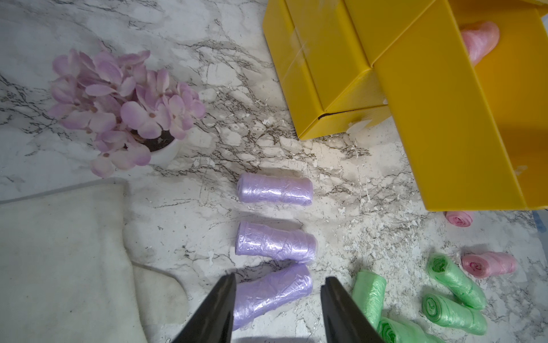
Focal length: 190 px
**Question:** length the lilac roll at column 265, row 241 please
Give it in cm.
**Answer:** around 9.8 cm

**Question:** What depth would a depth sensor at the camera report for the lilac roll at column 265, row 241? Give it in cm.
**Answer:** around 22.6 cm

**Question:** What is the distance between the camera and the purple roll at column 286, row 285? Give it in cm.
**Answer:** around 22.3 cm

